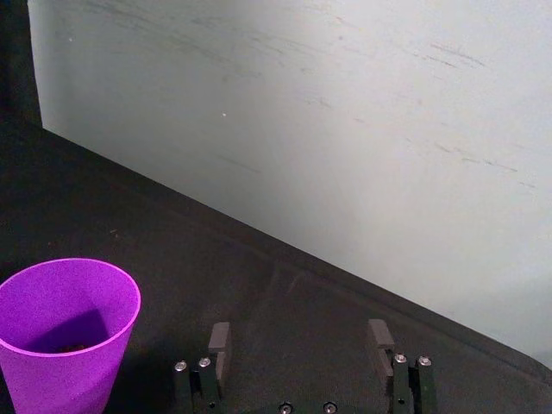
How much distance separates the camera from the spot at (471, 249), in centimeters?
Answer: The camera is 64.8 cm from the spot at (471, 249).
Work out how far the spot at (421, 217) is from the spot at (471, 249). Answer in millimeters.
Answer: About 112 mm, straight-line.
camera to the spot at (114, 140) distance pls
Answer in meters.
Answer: Close to 0.822 m.
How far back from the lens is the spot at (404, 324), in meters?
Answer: 0.362 m or so.
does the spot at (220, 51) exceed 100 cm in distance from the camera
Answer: No.
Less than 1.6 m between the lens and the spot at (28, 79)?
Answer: Yes.
